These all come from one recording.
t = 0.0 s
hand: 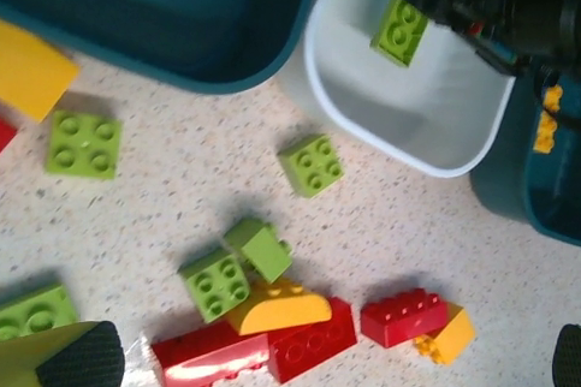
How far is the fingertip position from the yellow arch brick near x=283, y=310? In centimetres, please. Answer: 20.3
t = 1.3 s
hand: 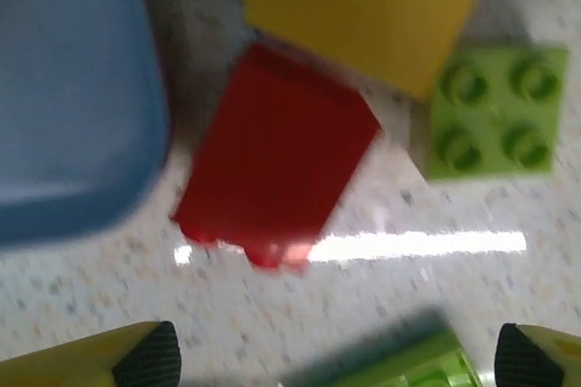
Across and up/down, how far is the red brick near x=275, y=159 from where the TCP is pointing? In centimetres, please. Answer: left: 1.3, up: 3.3
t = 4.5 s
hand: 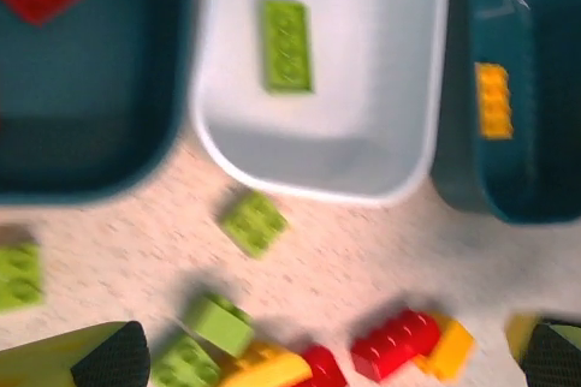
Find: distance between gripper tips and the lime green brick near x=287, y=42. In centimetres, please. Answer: 26.4
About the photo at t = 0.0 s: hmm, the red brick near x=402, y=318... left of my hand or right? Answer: right
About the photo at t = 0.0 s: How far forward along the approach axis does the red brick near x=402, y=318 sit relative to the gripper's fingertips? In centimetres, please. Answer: 19.3
